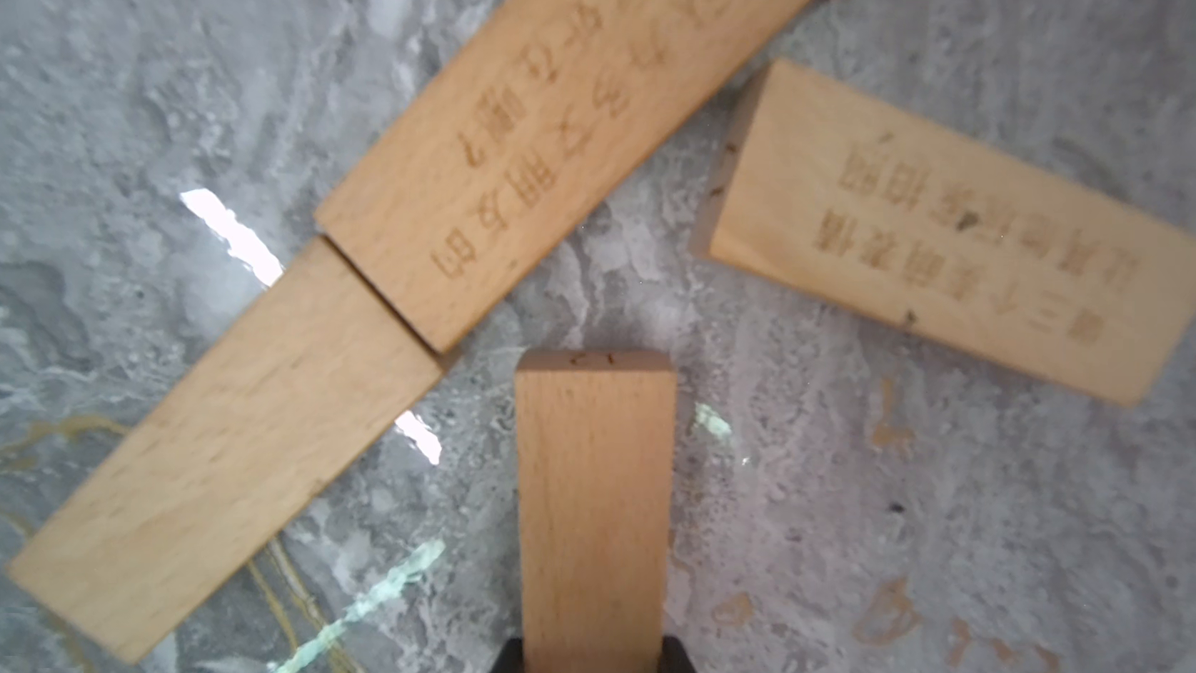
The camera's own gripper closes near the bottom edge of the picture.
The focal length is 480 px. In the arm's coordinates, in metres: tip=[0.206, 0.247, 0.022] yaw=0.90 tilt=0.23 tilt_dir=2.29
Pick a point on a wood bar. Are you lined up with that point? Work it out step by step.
Wood bar: at (595, 553)
Going straight down, the gripper lands at: (588, 667)
Offset right in the picture ≈ 0.000 m
Offset up in the picture ≈ 0.028 m
Picture right, in the arm's axes = (cos(yaw), sin(yaw)) = (cos(0.90), sin(0.90)) = (0.622, 0.783)
Picture up, in the arm's axes = (-sin(yaw), cos(yaw)) = (-0.783, 0.622)
Move = offset right * picture right + offset up * picture up = 0.000 * (0.622, 0.783) + 0.028 * (-0.783, 0.622) = (-0.022, 0.017) m
Goal = tip + move = (0.206, 0.247) + (-0.022, 0.017) = (0.184, 0.264) m
Distance to move = sqrt((-0.022)^2 + 0.017^2) = 0.028 m
Lined up (within 0.02 m)? 0.028 >= 0.02, so no
